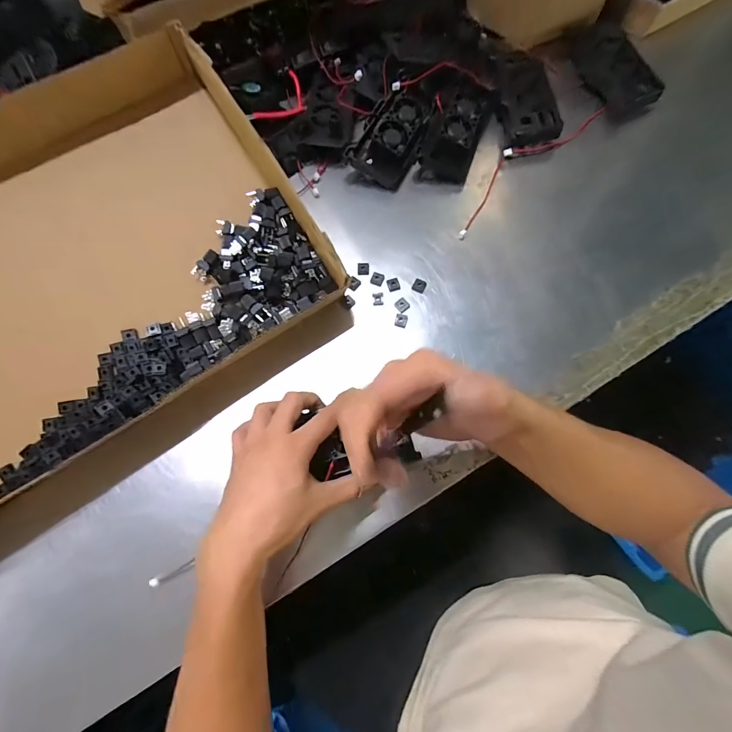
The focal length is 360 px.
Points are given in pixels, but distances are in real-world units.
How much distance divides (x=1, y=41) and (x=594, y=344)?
0.867m

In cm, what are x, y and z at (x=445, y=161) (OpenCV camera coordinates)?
(9.6, -24.7, 43.2)

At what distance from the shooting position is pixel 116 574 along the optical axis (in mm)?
377

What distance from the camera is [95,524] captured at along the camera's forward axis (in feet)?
1.176

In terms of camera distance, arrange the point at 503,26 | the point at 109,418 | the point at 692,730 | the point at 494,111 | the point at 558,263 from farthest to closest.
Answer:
the point at 503,26 → the point at 494,111 → the point at 558,263 → the point at 109,418 → the point at 692,730

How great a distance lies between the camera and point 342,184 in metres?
0.440

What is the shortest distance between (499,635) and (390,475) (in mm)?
276

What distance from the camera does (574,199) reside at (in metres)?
0.455

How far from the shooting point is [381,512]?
0.342m

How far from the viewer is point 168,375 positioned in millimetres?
363

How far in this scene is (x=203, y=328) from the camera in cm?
36.8

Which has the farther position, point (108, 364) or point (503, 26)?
point (503, 26)

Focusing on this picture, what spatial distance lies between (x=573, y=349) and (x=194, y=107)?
494 mm

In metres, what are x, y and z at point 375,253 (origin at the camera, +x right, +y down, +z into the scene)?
(0.011, -0.129, 0.410)

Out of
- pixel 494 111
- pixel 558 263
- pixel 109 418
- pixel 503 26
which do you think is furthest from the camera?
pixel 503 26

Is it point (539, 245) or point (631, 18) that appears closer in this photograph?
point (539, 245)

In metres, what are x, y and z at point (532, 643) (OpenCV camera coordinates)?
(0.152, 0.253, 0.326)

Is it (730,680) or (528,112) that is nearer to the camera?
(730,680)

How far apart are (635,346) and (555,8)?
46.8 centimetres

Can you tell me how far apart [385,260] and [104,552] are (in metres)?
0.429

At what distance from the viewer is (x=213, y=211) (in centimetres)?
48.9

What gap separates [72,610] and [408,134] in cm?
63.7

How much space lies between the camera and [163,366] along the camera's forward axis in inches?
14.25
